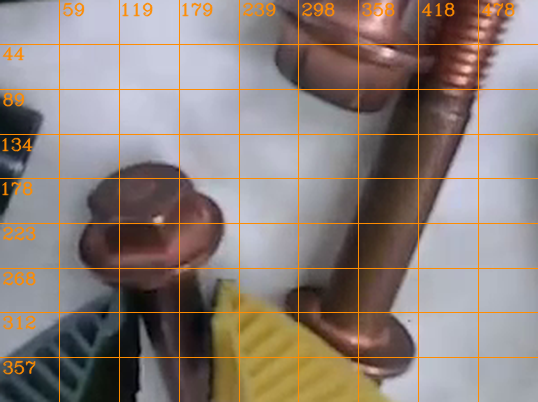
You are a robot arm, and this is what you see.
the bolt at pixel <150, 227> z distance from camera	4.2 in
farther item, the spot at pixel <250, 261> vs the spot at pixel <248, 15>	The spot at pixel <250, 261>
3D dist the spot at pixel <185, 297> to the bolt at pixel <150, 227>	0.7 in
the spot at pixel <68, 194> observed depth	4.8 in
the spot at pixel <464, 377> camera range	5.7 in
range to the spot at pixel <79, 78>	4.4 in
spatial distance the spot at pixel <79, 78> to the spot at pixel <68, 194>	0.8 in
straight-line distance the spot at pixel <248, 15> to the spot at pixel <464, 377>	3.0 in
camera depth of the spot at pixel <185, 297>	4.6 in
